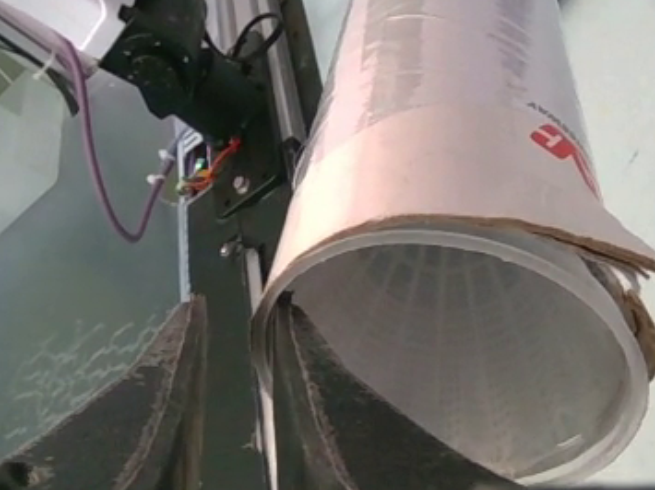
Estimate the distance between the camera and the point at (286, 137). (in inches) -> Approx. 25 in
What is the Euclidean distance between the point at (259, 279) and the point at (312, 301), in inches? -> Approx. 17 in
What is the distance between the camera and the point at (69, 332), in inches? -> Approx. 28 in
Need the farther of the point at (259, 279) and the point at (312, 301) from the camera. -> The point at (259, 279)
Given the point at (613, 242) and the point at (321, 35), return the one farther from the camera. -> The point at (321, 35)
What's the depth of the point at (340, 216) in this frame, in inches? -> Approx. 6 in
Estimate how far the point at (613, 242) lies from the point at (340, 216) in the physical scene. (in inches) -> Approx. 2 in
